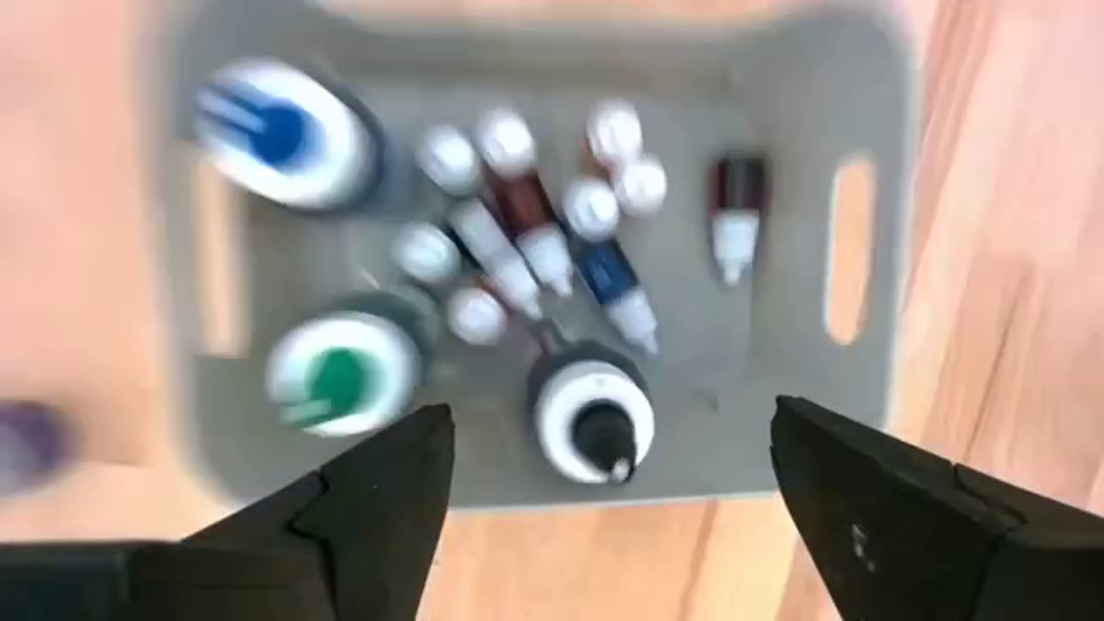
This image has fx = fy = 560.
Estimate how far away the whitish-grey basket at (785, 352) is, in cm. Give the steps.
Actual size ≈ 29.4 cm
Opposite edges: (166, 254), (906, 254)
Size in the image = 906 − 166 = 740 px
Depth = focal length × actual size ÷ size in the image = 560 × 29.4 ÷ 740 = 22.2 cm
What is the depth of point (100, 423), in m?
0.215
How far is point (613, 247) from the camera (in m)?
0.208
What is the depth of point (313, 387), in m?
0.126
